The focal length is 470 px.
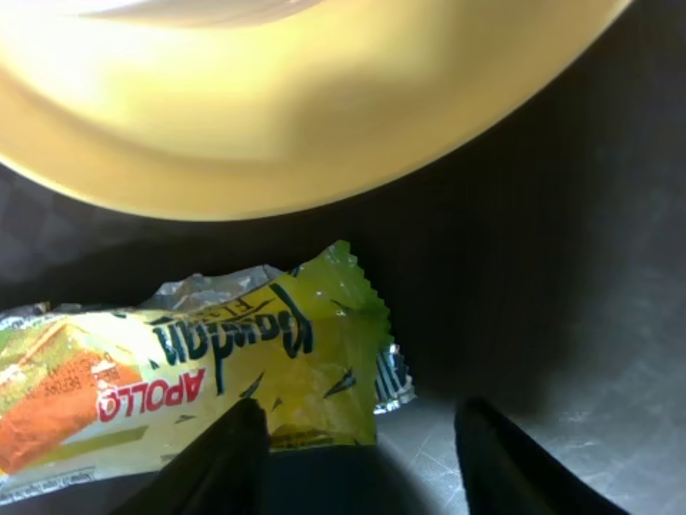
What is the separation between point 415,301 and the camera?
0.10 metres

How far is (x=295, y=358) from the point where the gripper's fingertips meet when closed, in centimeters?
1.9

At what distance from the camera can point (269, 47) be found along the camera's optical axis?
9.5cm

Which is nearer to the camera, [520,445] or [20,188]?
[520,445]

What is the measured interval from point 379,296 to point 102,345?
0.07m

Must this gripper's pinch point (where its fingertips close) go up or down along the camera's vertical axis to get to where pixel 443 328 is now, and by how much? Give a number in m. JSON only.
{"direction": "up", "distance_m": 0.018}

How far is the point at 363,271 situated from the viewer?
105mm

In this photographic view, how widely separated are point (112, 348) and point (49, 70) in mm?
65

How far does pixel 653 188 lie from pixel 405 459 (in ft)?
0.26

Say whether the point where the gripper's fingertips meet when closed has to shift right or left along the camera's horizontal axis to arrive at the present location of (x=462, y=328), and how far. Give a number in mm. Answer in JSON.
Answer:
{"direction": "right", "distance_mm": 25}

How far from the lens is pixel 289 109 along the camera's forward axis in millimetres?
95

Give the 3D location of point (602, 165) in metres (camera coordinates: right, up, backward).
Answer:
(0.052, 0.018, -0.090)

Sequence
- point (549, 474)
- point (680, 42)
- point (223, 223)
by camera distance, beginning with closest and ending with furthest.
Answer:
point (549, 474) → point (680, 42) → point (223, 223)

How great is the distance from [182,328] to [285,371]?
0.03m

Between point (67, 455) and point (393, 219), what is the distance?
0.10m

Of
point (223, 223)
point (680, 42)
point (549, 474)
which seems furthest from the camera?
point (223, 223)

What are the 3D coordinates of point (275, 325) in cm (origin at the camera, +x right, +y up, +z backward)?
(-1.5, -1.5, -10.3)

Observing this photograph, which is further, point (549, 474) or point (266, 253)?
point (266, 253)

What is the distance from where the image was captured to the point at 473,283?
100mm

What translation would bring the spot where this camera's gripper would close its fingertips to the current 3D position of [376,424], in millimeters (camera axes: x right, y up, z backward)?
(6, -6, -15)

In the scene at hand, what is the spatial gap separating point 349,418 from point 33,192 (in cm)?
9.9

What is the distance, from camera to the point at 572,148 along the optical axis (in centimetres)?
9.1

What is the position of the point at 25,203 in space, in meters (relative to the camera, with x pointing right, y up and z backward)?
(-0.083, 0.014, -0.123)

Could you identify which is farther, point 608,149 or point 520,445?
point 608,149

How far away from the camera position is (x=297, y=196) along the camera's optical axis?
8.8cm

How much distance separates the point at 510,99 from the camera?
0.08 meters

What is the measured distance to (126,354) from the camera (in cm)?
11.6
